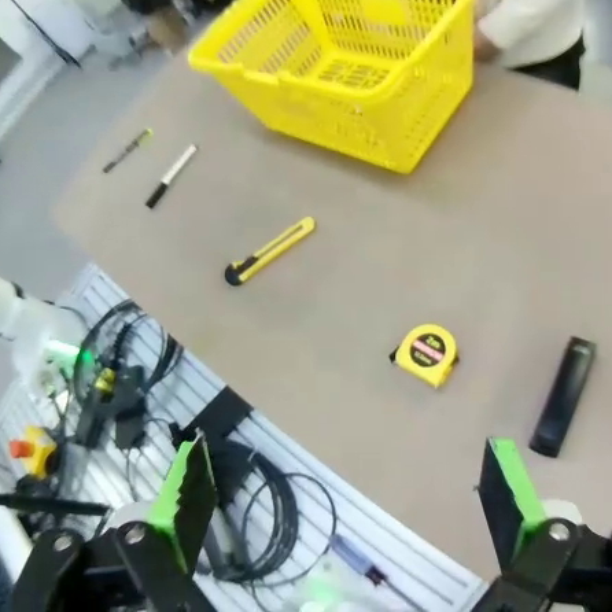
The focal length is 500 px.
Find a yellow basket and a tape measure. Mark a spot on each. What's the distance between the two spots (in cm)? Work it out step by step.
Yellow basket: at (345, 52), depth ≈ 78.0 cm
Tape measure: at (427, 351), depth ≈ 52.2 cm
Offset across the image ≈ 47.8 cm
Depth offset = 78.0 - 52.2 = 25.8 cm
Straight-line distance = sqrt(offset across the image^2 + depth offset^2) = sqrt(47.8^2 + 25.8^2) = 54.3 cm
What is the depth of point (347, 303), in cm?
60.5
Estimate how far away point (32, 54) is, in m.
3.142
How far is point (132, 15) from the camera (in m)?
2.978
